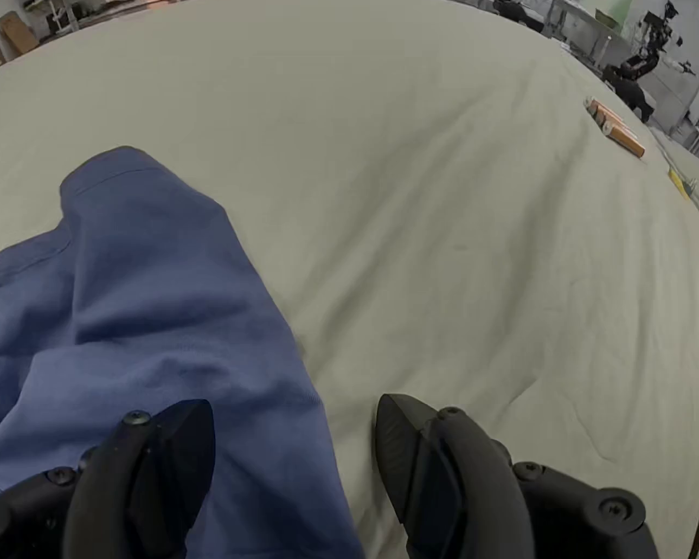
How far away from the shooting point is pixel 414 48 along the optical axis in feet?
0.907

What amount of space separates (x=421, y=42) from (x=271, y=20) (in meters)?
0.194

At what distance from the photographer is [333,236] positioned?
0.460 feet

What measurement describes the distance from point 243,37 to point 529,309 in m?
0.366

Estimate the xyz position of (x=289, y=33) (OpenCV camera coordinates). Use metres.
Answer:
(-0.057, -0.276, 0.269)

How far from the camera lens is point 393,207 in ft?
0.500

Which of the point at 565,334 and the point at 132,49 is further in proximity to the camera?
the point at 132,49

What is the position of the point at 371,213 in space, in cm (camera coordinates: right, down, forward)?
(1.1, -3.2, 14.9)

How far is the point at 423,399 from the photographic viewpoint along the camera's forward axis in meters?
0.112

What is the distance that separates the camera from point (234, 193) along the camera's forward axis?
14.7 cm

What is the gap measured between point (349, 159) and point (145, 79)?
22.6 cm

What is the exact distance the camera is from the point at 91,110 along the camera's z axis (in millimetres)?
180

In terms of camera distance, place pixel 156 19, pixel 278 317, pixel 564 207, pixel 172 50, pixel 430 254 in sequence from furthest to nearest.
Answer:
pixel 156 19 > pixel 172 50 > pixel 564 207 > pixel 430 254 > pixel 278 317

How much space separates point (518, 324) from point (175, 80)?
1.016ft

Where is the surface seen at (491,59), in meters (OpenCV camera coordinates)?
(0.192, -0.270, 0.302)

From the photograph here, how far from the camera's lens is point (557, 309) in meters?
0.138

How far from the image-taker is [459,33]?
0.346 meters

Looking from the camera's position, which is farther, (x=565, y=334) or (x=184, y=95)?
(x=184, y=95)

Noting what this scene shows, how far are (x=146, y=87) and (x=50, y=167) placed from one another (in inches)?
4.53

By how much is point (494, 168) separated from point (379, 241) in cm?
10.5

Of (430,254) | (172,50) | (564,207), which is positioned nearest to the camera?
(430,254)

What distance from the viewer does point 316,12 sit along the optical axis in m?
0.326

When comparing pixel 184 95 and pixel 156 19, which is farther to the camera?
pixel 156 19
